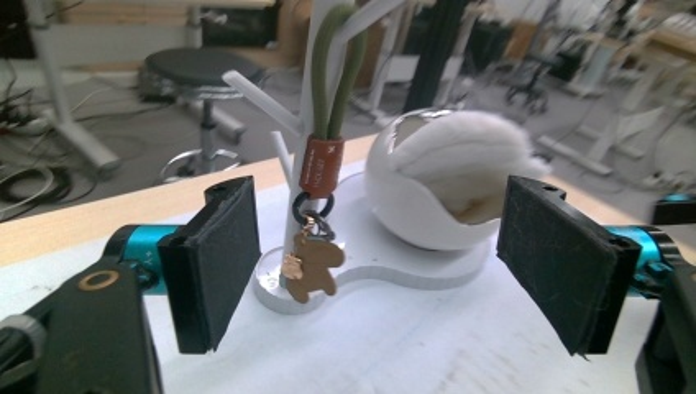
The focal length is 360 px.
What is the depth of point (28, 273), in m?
0.242
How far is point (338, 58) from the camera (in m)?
0.176
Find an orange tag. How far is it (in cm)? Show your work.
Pixel: (322, 155)
Endpoints: (316, 197), (326, 140)
Size in the image = √((326 − 316)² + (197 − 140)²) = 58 px
Actual size ≈ 3.3 cm
Distance from the camera = focal length × actual size ÷ size in the image = 360 × 3.3 ÷ 58 = 20.5 cm
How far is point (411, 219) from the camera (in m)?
0.288
